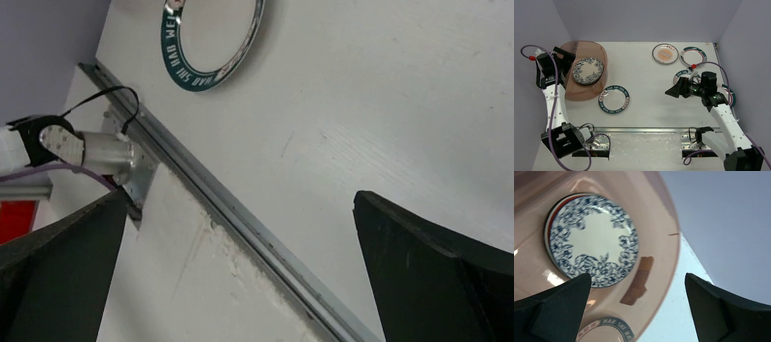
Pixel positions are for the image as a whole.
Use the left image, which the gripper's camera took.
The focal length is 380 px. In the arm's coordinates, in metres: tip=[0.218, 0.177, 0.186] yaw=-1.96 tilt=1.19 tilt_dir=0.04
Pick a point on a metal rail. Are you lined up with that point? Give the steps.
Metal rail: pixel (247, 239)
Going straight down, the gripper lands at: (430, 199)
Error right in the picture ≈ -0.196 m
Error up in the picture ≈ -0.041 m
Picture right, in the arm's axes = (cos(yaw), sin(yaw)) = (cos(-1.96), sin(-1.96)) = (-0.379, -0.925)
Picture up, in the arm's axes = (-sin(yaw), cos(yaw)) = (0.925, -0.379)
Move = error right * picture right + error up * picture up = -0.196 * (-0.379, -0.925) + (-0.041) * (0.925, -0.379) = (0.036, 0.197) m
New position = tip + move = (0.218, 0.177) + (0.036, 0.197) = (0.254, 0.374) m
Length of the move = sqrt(0.036^2 + 0.197^2) = 0.200 m
Lined up (within 0.02 m)? 0.200 >= 0.02, so no
